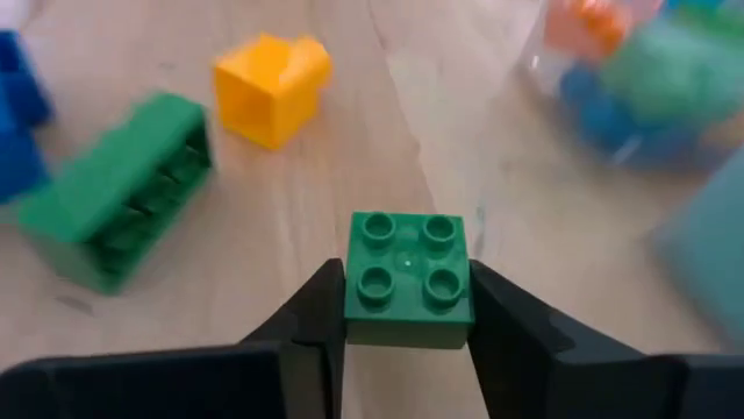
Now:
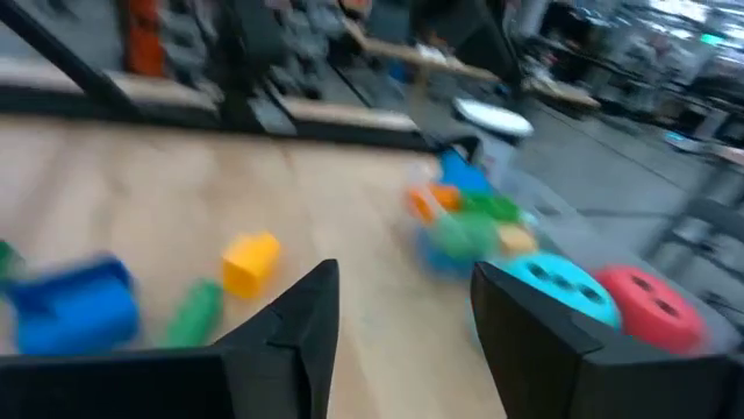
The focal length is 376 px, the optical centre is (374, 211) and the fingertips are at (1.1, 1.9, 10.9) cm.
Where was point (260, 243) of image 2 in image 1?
[296, 50]
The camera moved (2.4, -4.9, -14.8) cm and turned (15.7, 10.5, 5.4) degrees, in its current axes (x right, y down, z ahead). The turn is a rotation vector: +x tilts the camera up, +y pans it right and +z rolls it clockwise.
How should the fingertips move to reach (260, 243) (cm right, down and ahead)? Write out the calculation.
Match in image 1: (296, 50)
Lens distortion: small
Corrected for the turn = (296, 50) rotated by (-15.7, -10.5, -5.4) degrees = (219, 167)
Shift in y = 167 − 243 = -76 px
Pixels from centre = 167 − 211 = -44 px
Depth = (focal length × move down − pixels from centre × move ahead) ÷ shift = (376 × (-4.9) − (-44) × (-14.8)) ÷ (-76) = (-1842.4 − 651.2) ÷ (-76) = -2493.6 ÷ (-76) = 32.8 cm
Right of the camera = (x − centre x) × depth ÷ focal length = (260 − 374) × 32.8 ÷ 376 = -9.9 cm
Down from the camera = (y − centre y) × depth ÷ focal length = (243 − 211) × 32.8 ÷ 376 = 2.8 cm
Offset = (right, down, depth) − fingertips = (-9.9, 2.8, 32.8) − (1.1, 1.9, 10.9) = (-11.0, 0.9, 21.9) cm
If I closed now, would that point be between the fingertips? no
